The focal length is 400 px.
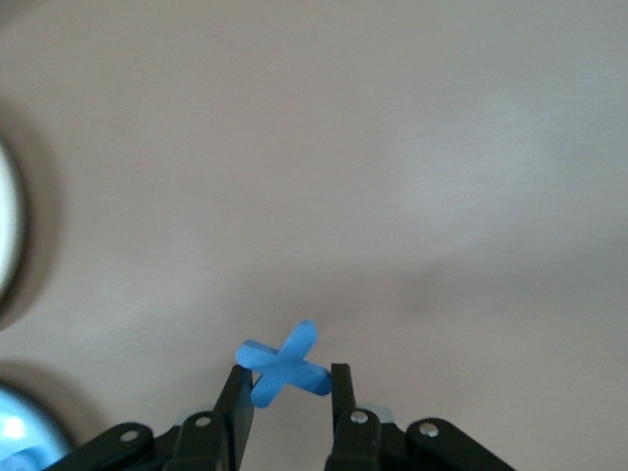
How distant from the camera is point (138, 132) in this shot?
0.272 meters

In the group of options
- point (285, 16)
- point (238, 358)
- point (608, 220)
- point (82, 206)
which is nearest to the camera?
point (238, 358)

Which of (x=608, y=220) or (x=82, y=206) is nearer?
(x=608, y=220)

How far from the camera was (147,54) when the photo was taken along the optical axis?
0.270 metres

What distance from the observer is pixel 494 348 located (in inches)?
9.46

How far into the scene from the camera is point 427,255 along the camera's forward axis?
0.245 metres

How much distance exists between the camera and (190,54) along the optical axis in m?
0.266

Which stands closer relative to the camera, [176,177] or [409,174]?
[409,174]

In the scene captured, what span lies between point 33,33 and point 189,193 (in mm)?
163

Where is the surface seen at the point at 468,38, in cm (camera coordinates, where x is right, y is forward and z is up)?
(9.4, 24.1, 11.9)

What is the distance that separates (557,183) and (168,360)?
0.270 metres

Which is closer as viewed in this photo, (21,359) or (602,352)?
(602,352)

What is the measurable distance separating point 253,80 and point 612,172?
22.5cm

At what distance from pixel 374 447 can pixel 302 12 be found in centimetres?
25.1

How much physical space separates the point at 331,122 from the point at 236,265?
109 millimetres

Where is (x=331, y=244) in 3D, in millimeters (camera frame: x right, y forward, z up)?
(11, 254, -6)

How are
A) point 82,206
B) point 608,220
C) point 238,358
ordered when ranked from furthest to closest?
1. point 82,206
2. point 608,220
3. point 238,358

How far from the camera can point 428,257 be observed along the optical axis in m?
0.245

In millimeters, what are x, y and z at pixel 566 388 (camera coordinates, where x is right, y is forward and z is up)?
(150, 235, -91)

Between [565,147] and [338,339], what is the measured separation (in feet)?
0.586

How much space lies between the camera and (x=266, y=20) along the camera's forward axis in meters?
0.259

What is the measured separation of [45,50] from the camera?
0.923 feet

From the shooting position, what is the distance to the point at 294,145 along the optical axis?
25.6 centimetres
